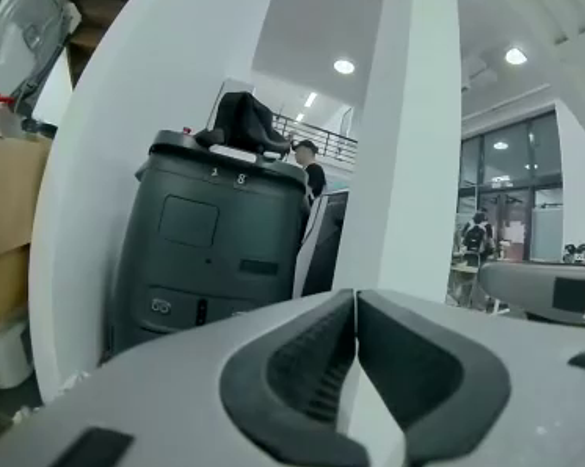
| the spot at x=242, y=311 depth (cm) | 73.0 |
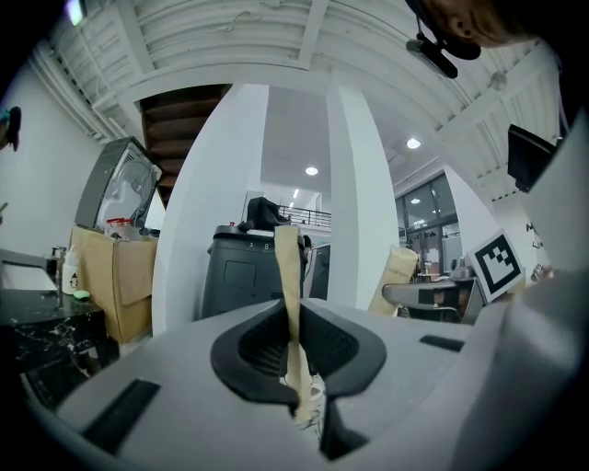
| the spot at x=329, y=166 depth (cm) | 497.2 |
